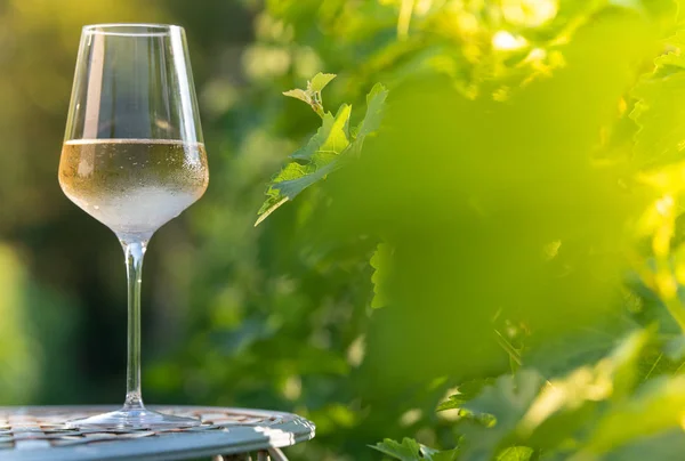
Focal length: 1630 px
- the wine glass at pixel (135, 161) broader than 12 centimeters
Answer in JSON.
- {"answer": false}
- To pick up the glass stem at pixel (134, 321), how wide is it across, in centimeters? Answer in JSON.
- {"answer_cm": 0.7}
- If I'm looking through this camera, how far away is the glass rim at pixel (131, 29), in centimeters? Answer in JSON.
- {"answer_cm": 96.3}
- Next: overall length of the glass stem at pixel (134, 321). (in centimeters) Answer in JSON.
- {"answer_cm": 10.0}
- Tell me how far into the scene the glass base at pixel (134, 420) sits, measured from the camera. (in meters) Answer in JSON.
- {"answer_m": 0.914}
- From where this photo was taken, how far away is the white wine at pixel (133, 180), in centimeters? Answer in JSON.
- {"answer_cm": 94.7}
